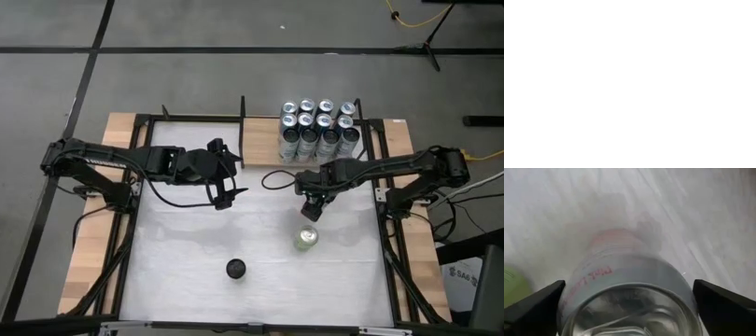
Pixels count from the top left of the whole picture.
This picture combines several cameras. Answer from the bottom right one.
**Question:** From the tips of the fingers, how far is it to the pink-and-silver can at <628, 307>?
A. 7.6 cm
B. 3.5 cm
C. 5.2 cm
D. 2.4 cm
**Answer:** B.

